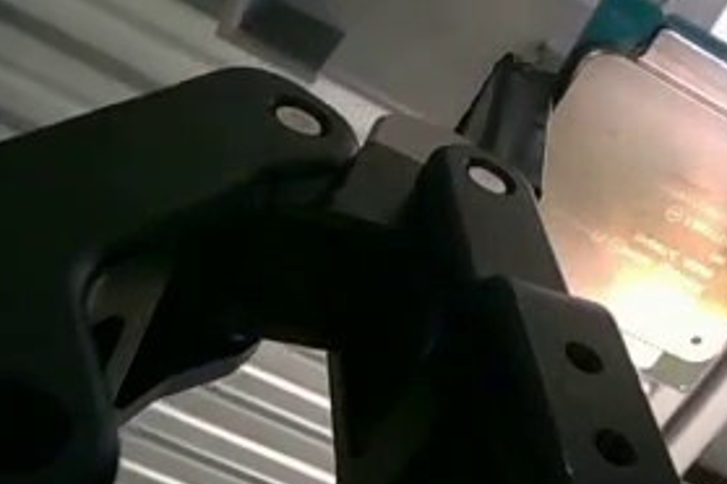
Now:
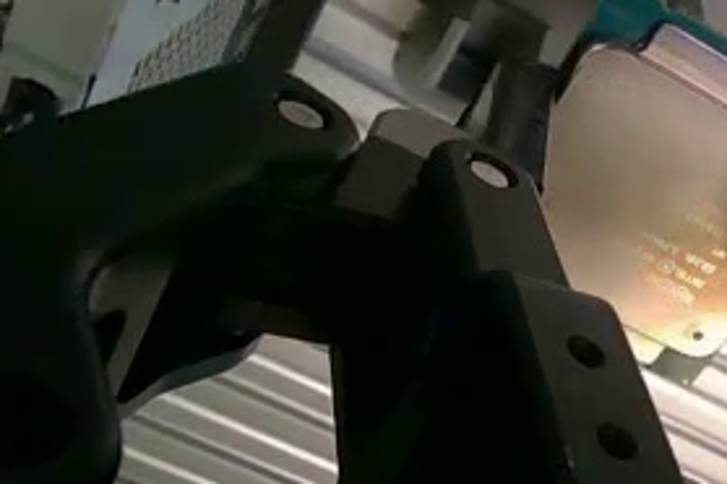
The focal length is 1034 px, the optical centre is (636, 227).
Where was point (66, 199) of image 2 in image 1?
on the gripper
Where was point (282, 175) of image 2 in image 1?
on the gripper
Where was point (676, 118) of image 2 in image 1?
moved
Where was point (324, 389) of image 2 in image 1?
hidden
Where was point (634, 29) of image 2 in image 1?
moved
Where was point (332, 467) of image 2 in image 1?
hidden
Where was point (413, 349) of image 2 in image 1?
on the gripper
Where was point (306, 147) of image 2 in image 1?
on the gripper
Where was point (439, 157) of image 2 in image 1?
on the gripper
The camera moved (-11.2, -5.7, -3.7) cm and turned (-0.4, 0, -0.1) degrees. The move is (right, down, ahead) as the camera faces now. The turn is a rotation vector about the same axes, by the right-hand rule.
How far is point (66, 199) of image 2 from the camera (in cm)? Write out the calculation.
In image 1: it moves with the camera, so can't triangulate
Depth by eye: about 8.0 cm
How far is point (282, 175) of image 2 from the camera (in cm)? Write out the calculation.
In image 1: it moves with the camera, so can't triangulate
Depth by eye: about 9.7 cm
